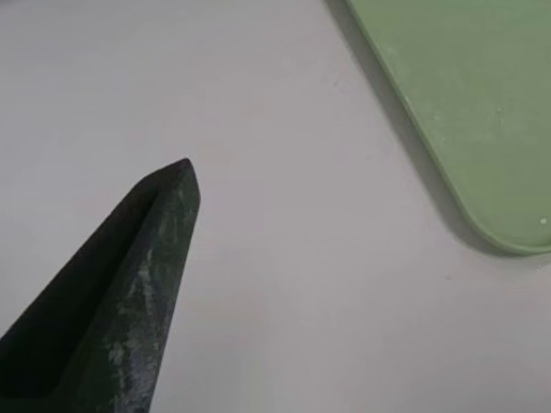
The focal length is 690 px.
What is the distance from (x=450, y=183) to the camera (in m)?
0.299

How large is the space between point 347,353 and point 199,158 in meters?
0.110

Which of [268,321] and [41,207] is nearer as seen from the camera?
[268,321]

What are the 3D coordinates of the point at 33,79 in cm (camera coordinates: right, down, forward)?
(-10.8, -5.8, 34.1)

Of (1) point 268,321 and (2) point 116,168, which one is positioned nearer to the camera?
(1) point 268,321

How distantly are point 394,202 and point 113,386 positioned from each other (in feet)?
0.763

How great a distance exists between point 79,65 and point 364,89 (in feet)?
0.436

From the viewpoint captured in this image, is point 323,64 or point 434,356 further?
point 323,64

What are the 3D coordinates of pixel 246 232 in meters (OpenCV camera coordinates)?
(-0.011, 0.011, 0.310)

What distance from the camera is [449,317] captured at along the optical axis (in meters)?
0.291

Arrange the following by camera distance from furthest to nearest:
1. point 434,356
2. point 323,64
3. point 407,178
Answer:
point 323,64, point 407,178, point 434,356

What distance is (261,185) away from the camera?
31.6 centimetres

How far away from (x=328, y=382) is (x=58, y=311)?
21.2 centimetres

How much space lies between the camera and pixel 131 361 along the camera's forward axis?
0.314 feet

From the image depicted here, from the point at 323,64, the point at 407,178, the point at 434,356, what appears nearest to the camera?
the point at 434,356

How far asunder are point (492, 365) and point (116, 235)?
222 millimetres

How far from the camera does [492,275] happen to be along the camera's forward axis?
294mm

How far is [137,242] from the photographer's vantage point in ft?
0.336

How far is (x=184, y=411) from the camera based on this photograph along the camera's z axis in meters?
0.291

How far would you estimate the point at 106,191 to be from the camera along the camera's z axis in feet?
1.054

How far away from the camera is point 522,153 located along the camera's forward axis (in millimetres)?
307

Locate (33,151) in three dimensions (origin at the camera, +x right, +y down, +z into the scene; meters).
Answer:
(-0.105, -0.025, 0.330)

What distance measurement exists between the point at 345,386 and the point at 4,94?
0.203 meters
